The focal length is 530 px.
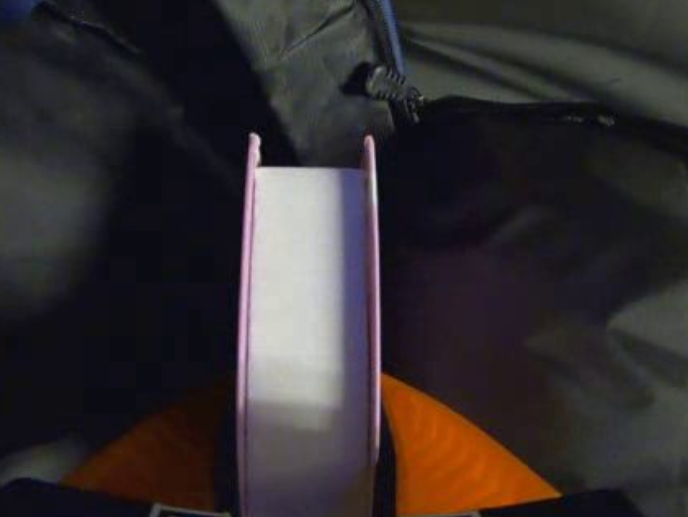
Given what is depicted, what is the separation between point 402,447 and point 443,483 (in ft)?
0.045

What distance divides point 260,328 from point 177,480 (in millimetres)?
42

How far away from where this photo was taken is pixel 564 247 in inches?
6.35

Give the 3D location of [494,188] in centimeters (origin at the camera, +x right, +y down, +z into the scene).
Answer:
(5.3, -2.6, 17.6)

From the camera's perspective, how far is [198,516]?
7.5cm

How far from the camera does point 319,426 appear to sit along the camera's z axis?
0.106 m

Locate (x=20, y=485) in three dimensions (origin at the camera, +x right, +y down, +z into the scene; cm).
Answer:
(-5.4, 5.0, 7.2)

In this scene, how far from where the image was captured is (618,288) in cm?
15.1

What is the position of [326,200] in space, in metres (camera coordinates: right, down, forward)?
(-0.004, -0.016, 0.124)

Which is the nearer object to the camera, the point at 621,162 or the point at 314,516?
the point at 314,516

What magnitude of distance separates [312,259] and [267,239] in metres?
0.012

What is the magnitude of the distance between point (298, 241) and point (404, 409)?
5.1cm

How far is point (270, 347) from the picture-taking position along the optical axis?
0.366 feet

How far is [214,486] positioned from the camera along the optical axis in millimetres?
88

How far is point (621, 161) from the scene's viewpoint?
0.162 meters

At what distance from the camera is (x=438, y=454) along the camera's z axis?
10.1 centimetres

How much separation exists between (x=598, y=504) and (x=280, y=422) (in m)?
0.066

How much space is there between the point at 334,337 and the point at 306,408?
0.018 metres

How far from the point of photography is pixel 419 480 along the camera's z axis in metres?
0.093
